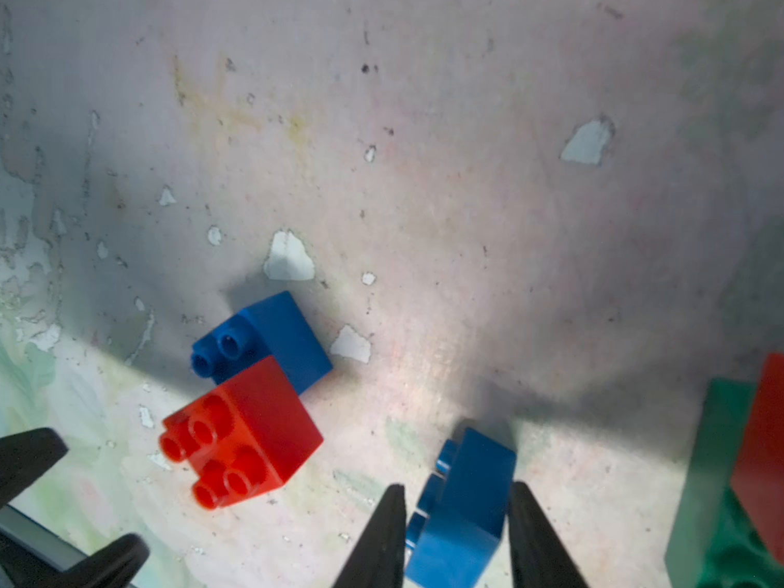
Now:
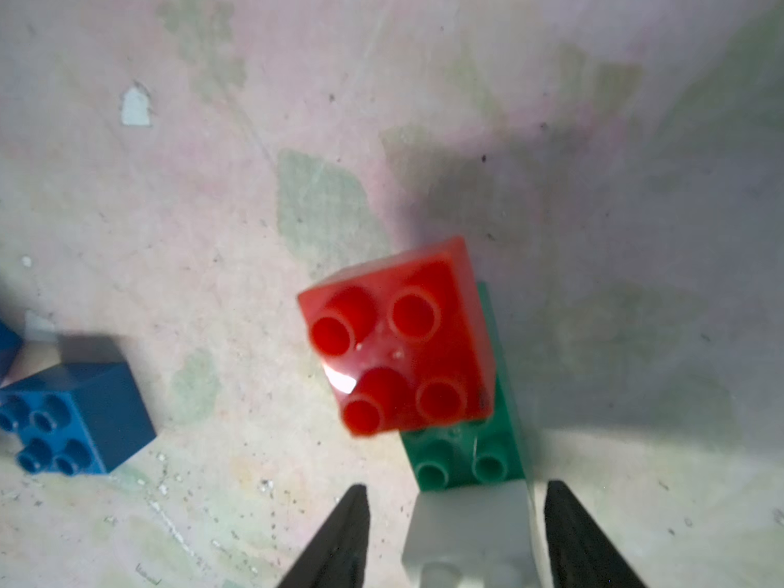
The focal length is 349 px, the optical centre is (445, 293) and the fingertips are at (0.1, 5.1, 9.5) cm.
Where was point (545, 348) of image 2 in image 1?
out of view
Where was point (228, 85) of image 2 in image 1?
[733, 134]
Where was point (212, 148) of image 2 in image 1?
[672, 201]
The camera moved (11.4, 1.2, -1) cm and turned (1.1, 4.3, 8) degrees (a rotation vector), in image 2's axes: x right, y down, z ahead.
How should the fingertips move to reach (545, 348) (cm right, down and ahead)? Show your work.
In image 1: out of view, so can't triangulate
Depth by eye ≈ 10.3 cm
Right of the camera = (x − centre x) × depth ÷ focal length = (545 − 445) × 10.3 ÷ 349 = 3.0 cm
Down from the camera = (y − centre y) × depth ÷ focal length = (348 − 293) × 10.3 ÷ 349 = 1.6 cm
Offset = (right, down, depth) − fingertips = (3.0, 1.6, 10.3) − (0.1, 5.1, 9.5) = (2.9, -3.5, 0.8) cm
Is that point where the fingertips would close? no
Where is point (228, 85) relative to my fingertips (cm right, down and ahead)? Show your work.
In image 1: (733, 134)
Lens distortion: small
Corrected for the turn = (733, 134) rotated by (-1.1, -4.3, -8) degrees = (667, 116)
Shift in x = 667 − 228 = 439 px
Pixels from centre = 667 − 445 = 222 px
Depth = (focal length × move right − pixels from centre × move ahead) ÷ shift = (349 × 11.4 − 222 × (-1)) ÷ 439 = (3978.6 − (-222)) ÷ 439 = 4200.6 ÷ 439 = 9.6 cm
Right of the camera ≈ -6.0 cm
Down from the camera ≈ -5.3 cm
Offset = (right, down, depth) − fingertips = (-6.0, -5.3, 9.6) − (0.1, 5.1, 9.5) = (-6.1, -10.4, 0.1) cm
Is that point where the fingertips would close? no
